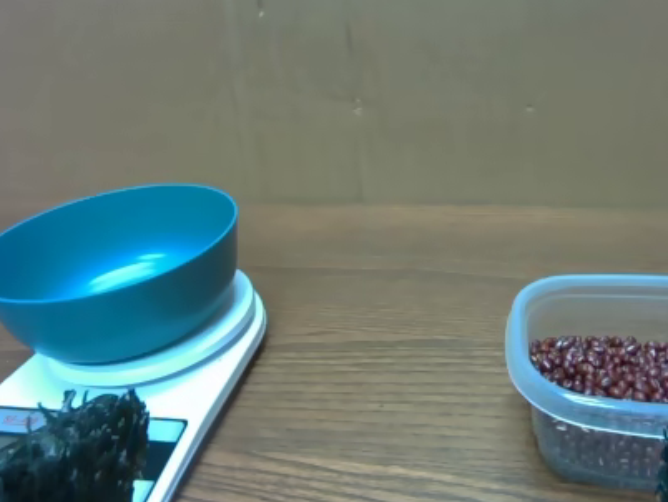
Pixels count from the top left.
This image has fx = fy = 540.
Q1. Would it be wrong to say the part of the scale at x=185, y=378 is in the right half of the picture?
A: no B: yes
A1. B

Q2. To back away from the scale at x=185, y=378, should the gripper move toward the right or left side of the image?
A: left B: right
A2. B

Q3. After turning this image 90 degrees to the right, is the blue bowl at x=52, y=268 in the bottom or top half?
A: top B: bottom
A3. A

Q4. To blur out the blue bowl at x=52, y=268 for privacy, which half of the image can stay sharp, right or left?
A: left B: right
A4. B

